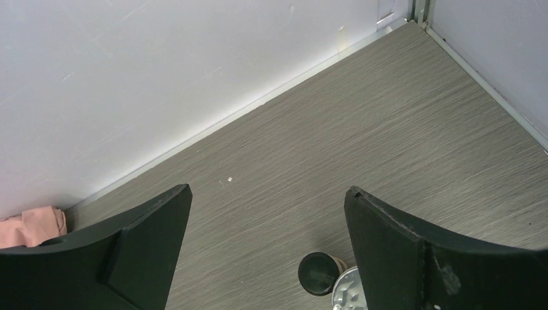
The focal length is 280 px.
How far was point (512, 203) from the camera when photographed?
0.324 m

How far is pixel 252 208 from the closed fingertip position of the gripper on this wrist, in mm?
300

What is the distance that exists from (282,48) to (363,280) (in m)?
0.409

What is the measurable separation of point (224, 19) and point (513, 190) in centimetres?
42.3

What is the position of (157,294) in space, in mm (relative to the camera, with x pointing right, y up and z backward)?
(-44, -53, -108)

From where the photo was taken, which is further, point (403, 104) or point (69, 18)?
point (403, 104)

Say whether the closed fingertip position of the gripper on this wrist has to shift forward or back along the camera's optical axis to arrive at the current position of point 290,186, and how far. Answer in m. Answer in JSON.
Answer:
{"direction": "forward", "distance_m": 0.283}

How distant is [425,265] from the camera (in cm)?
7.2

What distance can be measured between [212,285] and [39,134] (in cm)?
35.9

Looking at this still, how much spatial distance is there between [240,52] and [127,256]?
40.0 centimetres

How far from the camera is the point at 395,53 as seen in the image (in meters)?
0.449

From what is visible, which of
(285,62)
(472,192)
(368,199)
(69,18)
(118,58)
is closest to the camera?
(368,199)

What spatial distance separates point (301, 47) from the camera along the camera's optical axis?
46.7 centimetres

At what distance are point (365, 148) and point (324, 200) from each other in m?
0.097

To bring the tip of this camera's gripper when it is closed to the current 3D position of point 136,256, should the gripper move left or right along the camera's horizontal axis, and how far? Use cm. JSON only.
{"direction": "left", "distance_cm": 4.1}

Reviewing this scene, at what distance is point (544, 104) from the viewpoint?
34.4 centimetres

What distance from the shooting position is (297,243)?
1.301 feet

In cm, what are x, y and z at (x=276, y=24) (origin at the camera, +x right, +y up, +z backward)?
(0.9, 20.0, -41.5)

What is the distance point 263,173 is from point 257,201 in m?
0.046

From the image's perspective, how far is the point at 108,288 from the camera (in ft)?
0.251

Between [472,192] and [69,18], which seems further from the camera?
[472,192]

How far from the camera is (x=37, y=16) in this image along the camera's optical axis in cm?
30.7

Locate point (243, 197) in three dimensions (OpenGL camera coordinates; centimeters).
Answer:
(-4.3, -6.3, -45.5)

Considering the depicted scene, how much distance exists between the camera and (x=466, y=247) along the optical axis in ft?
0.219

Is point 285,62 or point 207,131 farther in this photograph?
point 207,131

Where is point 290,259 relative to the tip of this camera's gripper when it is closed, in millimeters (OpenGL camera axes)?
(31, -124, -243)

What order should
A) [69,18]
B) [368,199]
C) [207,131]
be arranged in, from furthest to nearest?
[207,131], [69,18], [368,199]
